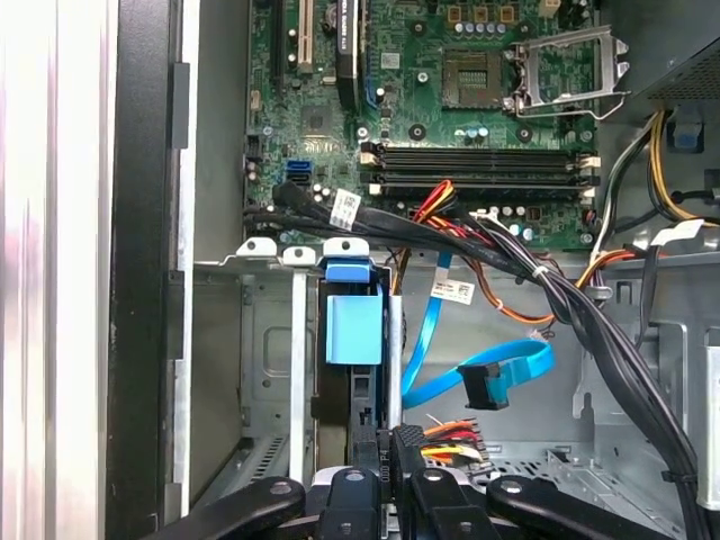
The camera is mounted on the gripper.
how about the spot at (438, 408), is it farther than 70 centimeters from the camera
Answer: No.
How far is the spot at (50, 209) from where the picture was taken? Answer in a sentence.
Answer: The camera is separated from the spot at (50, 209) by 33.4 centimeters.
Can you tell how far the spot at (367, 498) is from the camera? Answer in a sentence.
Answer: Looking through the camera, the spot at (367, 498) is about 10.2 centimeters away.
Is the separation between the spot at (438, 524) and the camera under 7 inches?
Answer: Yes.
